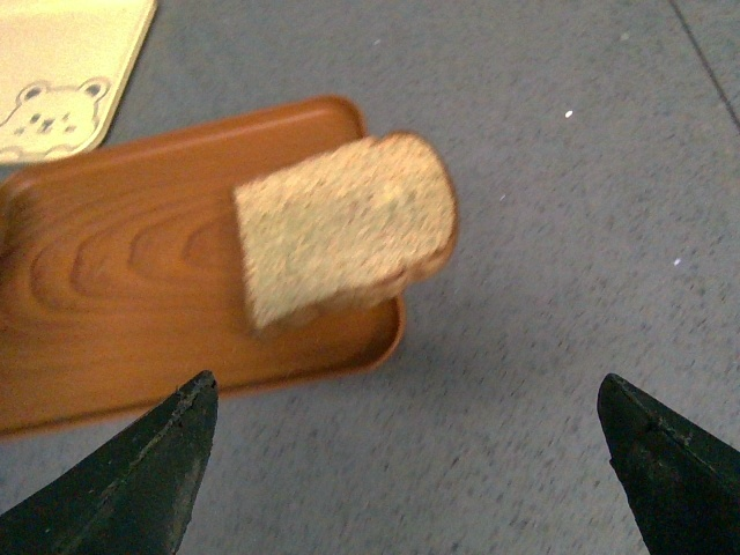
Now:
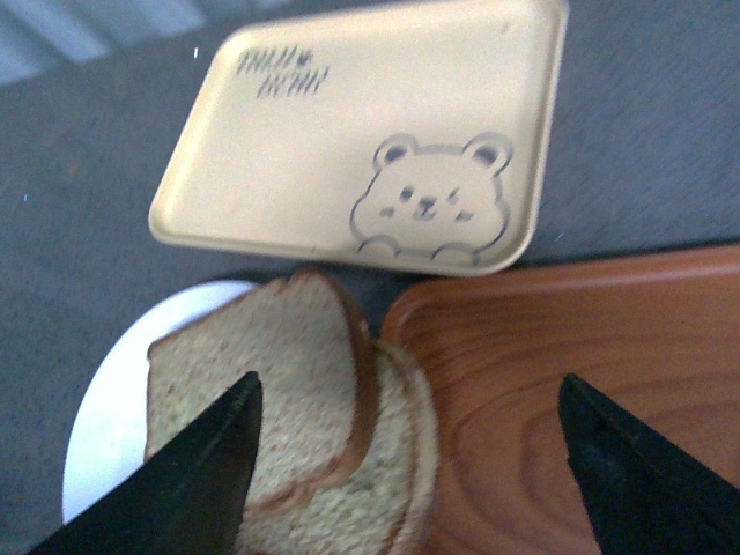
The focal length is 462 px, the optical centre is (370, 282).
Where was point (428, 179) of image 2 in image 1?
[51, 108]
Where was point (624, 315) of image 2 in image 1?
[151, 172]
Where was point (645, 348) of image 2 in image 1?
[157, 189]
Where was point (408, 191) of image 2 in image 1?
[36, 116]
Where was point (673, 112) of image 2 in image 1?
[207, 59]
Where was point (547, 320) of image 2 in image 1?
[106, 183]
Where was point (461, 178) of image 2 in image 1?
[74, 105]
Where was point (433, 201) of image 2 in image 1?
[51, 121]
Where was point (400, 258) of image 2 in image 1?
[22, 158]
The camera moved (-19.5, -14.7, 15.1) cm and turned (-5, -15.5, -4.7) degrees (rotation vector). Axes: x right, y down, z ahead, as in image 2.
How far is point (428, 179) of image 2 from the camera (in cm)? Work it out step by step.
In image 1: (51, 108)
Lens distortion: small
Corrected for the turn = (51, 108) rotated by (5, 15.5, 4.7) degrees = (217, 68)
Shift in x = 217 - 428 = -211 px
Pixels from centre = 217 - 370 = -153 px
Depth = (focal length * move right - pixels from centre * move ahead) / shift = (462 * (-19.5) - (-153) * 15.1) / (-211) = (-9009 - (-2310.3)) / (-211) = -6698.7 / (-211) = 31.7 cm
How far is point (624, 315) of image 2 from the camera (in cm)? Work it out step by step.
In image 1: (151, 172)
Lens distortion: small
Corrected for the turn = (151, 172) rotated by (5, 15.5, 4.7) degrees = (297, 127)
Shift in x = 297 - 624 = -327 px
Pixels from centre = 297 - 370 = -73 px
Depth = (focal length * move right - pixels from centre * move ahead) / shift = (462 * (-19.5) - (-73) * 15.1) / (-327) = (-9009 - (-1102.3)) / (-327) = -7906.7 / (-327) = 24.2 cm
